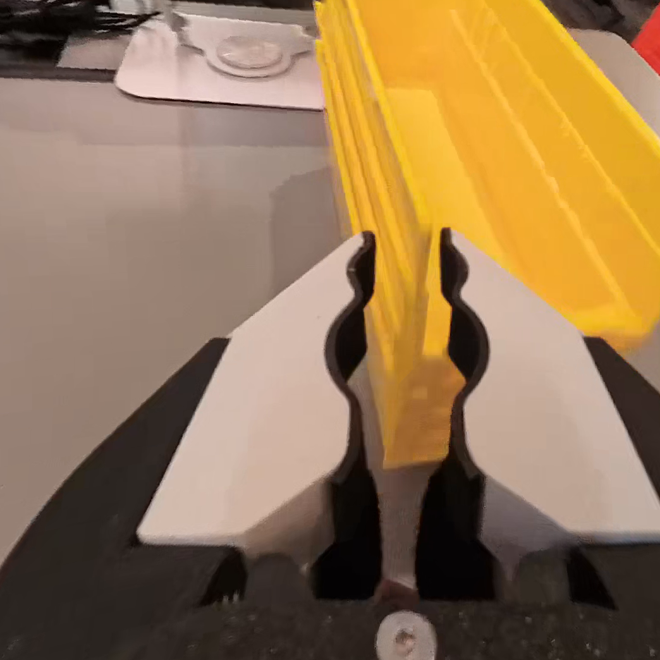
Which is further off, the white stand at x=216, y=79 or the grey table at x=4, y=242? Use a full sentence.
Of the white stand at x=216, y=79 and the grey table at x=4, y=242, the more distant from the viewpoint is the white stand.
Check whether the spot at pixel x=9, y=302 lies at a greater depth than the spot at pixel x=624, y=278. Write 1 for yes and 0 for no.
1
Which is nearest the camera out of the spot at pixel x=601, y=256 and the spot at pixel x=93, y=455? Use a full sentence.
Comparing the spot at pixel x=601, y=256 with the spot at pixel x=93, y=455, the nearer to the camera is the spot at pixel x=93, y=455.
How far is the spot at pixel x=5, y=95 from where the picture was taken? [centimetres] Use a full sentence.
The photo places the spot at pixel x=5, y=95 at a depth of 47.3cm.
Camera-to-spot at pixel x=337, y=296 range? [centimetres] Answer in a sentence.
The distance from the camera to the spot at pixel x=337, y=296 comes out to 10.8cm.
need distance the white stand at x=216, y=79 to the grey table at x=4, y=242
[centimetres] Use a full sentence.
Measured in 3D, the distance from the white stand at x=216, y=79 to the grey table at x=4, y=242 is 24.4cm.
